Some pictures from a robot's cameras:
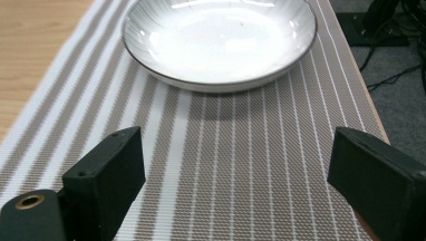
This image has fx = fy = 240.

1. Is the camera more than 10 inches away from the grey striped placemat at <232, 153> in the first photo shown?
No.
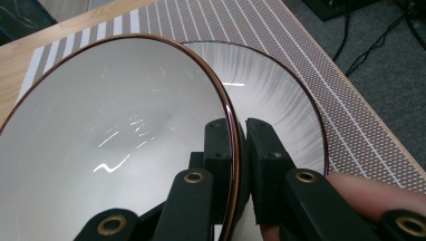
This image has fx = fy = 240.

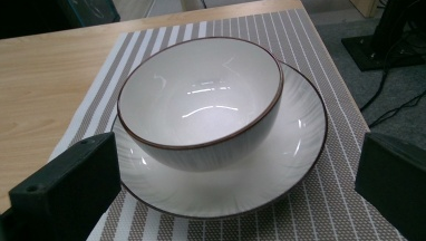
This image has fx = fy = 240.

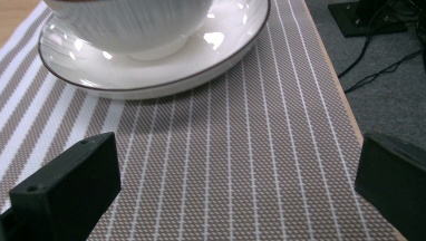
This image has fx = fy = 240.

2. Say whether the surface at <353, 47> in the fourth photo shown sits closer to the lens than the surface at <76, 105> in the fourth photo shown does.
No.
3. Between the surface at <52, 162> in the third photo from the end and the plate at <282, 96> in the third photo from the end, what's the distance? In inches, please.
Around 6.4 inches.
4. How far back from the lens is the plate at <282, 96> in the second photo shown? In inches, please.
Around 6.1 inches.
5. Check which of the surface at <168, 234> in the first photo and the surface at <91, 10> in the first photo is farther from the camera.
The surface at <91, 10> in the first photo.
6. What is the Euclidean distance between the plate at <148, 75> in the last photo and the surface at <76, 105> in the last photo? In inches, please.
Around 2.4 inches.
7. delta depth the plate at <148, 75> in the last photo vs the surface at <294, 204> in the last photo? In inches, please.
Around 2.5 inches.
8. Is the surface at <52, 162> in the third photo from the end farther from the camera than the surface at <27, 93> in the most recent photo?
No.
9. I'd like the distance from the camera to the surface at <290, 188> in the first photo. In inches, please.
Around 6.4 inches.
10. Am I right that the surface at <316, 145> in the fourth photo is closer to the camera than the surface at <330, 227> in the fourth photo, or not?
No.
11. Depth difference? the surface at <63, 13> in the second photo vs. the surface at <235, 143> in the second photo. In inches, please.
Around 77.6 inches.
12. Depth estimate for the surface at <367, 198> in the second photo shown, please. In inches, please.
Around 2.8 inches.
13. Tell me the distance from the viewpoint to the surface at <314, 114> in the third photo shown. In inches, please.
Around 7.8 inches.
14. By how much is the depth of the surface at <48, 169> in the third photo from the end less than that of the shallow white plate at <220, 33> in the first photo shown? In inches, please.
3.8 inches.
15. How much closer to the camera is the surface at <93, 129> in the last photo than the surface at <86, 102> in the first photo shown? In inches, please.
2.0 inches.
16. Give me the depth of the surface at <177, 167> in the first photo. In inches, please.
Around 7.0 inches.
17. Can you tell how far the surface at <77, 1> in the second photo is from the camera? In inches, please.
Around 83.9 inches.
